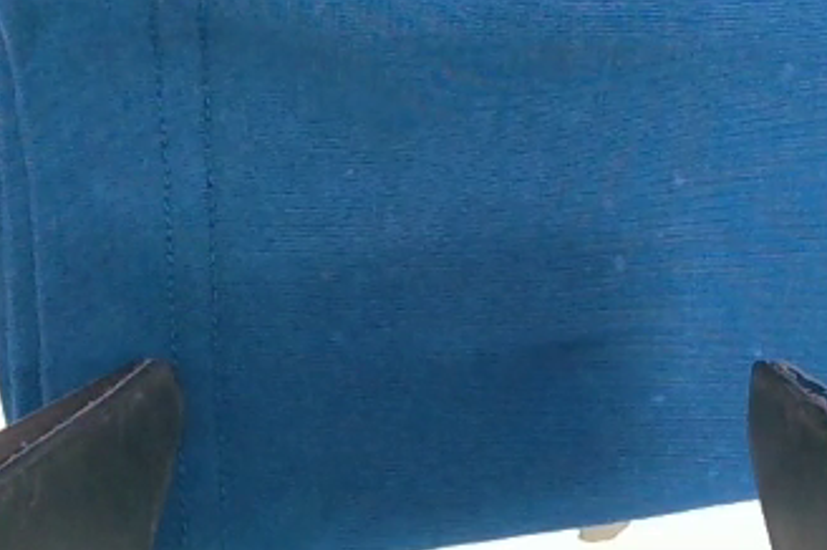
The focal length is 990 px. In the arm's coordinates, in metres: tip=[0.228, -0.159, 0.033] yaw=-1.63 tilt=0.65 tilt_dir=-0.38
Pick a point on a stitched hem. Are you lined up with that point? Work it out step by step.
Stitched hem: at (167, 162)
Going straight down, the gripper lands at: (433, 334)
Error right in the image ≈ -0.041 m
Error up in the image ≈ 0.032 m
Image right, in the arm's axes = (cos(yaw), sin(yaw)) = (cos(-1.63), sin(-1.63)) = (-0.059, -0.998)
Image up, in the arm's axes = (-sin(yaw), cos(yaw)) = (0.998, -0.059)
Move = error right · image right + error up · image up = -0.041 · (-0.059, -0.998) + 0.032 · (0.998, -0.059) = (0.034, 0.039) m
Target = tip + move = (0.228, -0.159) + (0.034, 0.039) = (0.262, -0.120) m
Length of the move = √(0.034² + 0.039²) = 0.052 m
Lined up (within 0.02 m)? 0.052 ≥ 0.02, so no
